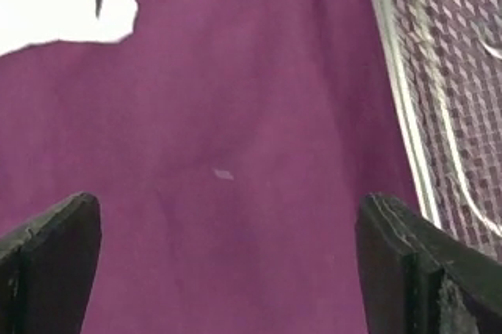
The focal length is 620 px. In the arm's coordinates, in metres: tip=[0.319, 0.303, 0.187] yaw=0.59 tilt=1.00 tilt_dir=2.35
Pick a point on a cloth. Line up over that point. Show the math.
Cloth: pixel (229, 135)
Going straight down, the gripper lands at: (323, 199)
Gap right in the picture ≈ -0.049 m
Gap up in the picture ≈ 0.033 m
Picture right, in the arm's axes = (cos(yaw), sin(yaw)) = (cos(0.59), sin(0.59)) = (0.831, 0.556)
Picture up, in the arm's axes = (-sin(yaw), cos(yaw)) = (-0.556, 0.831)
Move = gap right * picture right + gap up * picture up = -0.049 * (0.831, 0.556) + 0.033 * (-0.556, 0.831) = (-0.059, 0.000) m
New position = tip + move = (0.319, 0.303) + (-0.059, 0.000) = (0.260, 0.303) m
Length of the move = sqrt((-0.059)^2 + 0.000^2) = 0.059 m
Lined up already (within 0.02 m)? 0.059 >= 0.02, so no
